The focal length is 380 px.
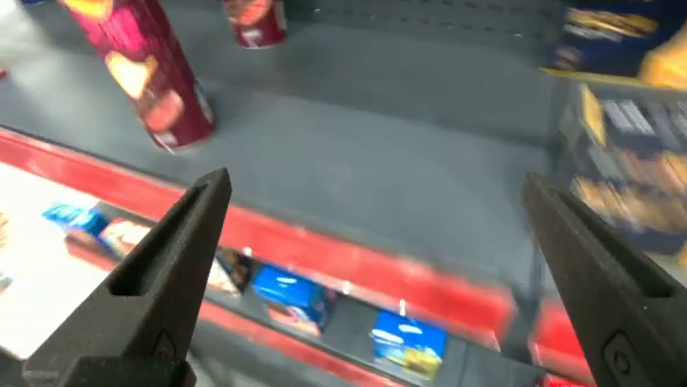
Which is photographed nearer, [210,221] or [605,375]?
[605,375]

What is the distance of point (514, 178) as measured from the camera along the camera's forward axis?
0.311 m

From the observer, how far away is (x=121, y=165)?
14.51 inches

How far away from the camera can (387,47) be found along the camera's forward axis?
0.441 metres

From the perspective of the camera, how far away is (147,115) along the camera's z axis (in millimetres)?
339

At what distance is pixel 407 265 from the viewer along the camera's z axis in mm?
279

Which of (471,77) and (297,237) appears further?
(471,77)

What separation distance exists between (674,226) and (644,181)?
1.65 inches

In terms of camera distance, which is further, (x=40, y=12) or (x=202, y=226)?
(x=40, y=12)

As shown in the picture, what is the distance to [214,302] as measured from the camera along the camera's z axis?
69.5cm

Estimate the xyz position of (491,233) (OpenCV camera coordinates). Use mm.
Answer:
(111, 30, 283)

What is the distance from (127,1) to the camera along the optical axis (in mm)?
266

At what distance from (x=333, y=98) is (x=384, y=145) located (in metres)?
0.088

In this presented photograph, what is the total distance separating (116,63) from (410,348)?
0.463 m

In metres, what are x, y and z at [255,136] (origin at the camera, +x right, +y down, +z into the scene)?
(-0.087, -0.056, 0.376)

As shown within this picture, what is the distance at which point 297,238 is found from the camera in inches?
12.13

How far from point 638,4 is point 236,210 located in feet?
1.292
